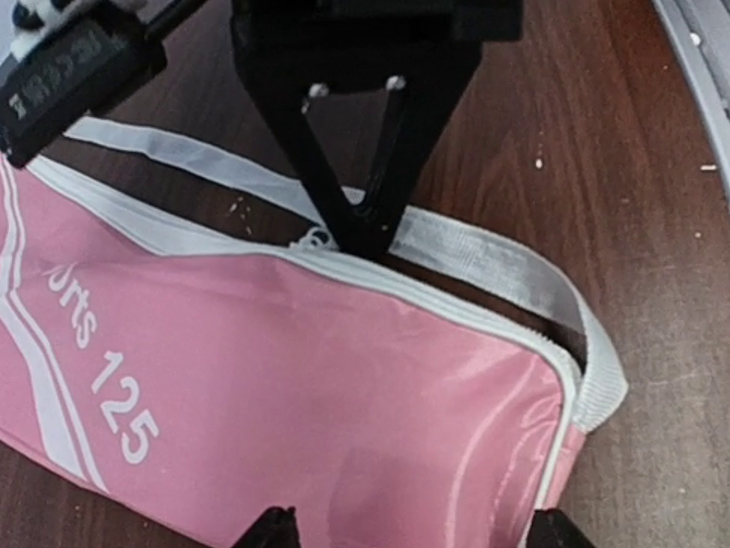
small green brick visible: No
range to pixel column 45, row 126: 11.5cm
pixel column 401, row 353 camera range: 15.0cm
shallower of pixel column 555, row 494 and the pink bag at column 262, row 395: Pixel column 555, row 494
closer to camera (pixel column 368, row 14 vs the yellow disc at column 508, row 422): Not in frame
